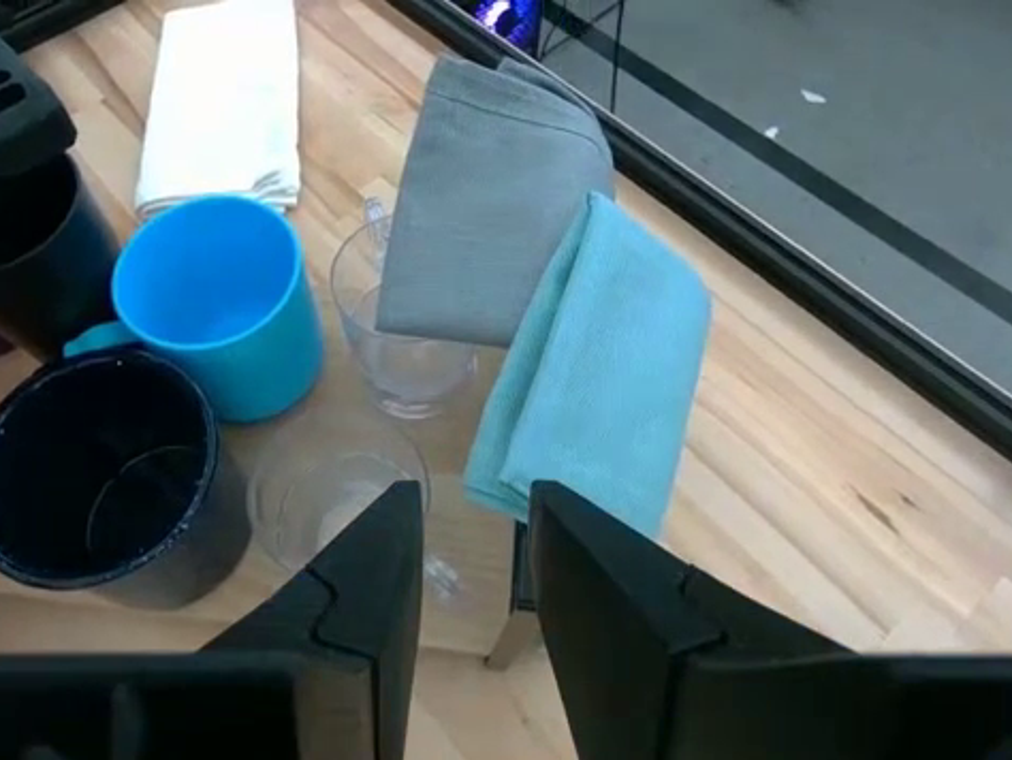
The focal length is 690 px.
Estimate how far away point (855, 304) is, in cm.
42.6
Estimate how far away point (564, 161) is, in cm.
27.6
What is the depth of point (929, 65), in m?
1.819
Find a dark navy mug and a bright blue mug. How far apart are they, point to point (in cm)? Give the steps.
Dark navy mug: at (95, 475), depth ≈ 35.5 cm
Bright blue mug: at (216, 302), depth ≈ 37.6 cm
Gap in the image plane ≈ 10.8 cm
Depth gap = 37.6 - 35.5 = 2.1 cm
Straight-line distance = √(gap in the image plane² + depth gap²) = √(10.8² + 2.1²) = 11.0 cm
